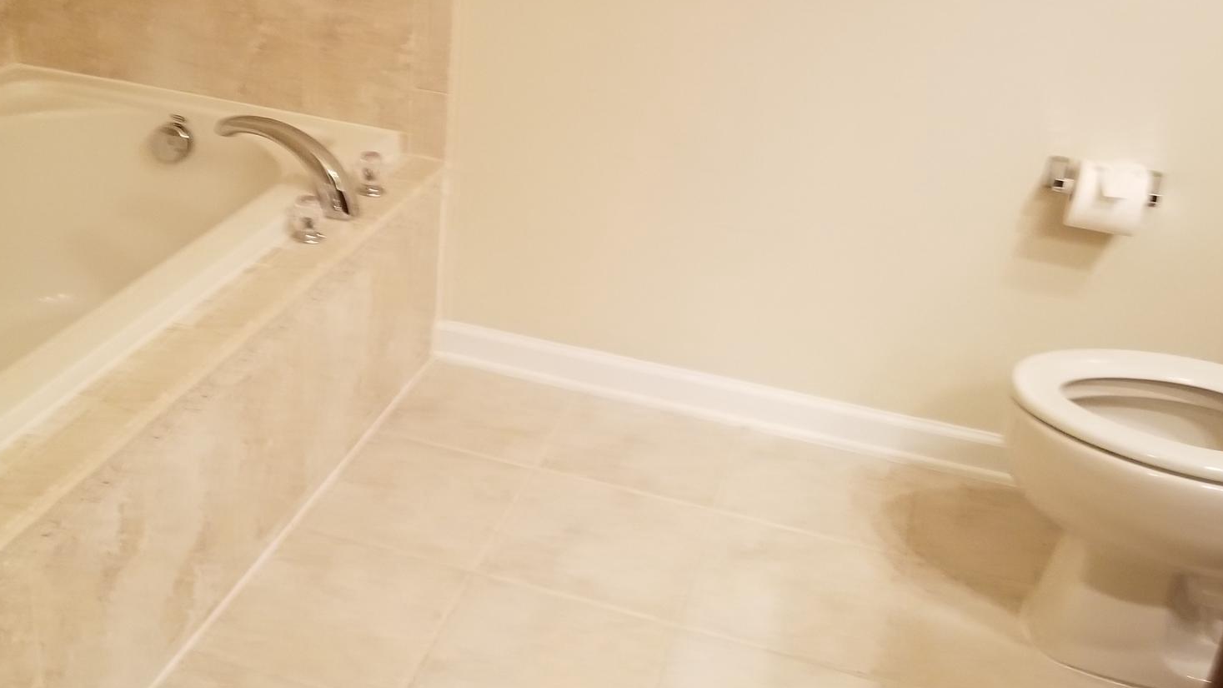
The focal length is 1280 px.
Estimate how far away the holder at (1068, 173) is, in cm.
214.9
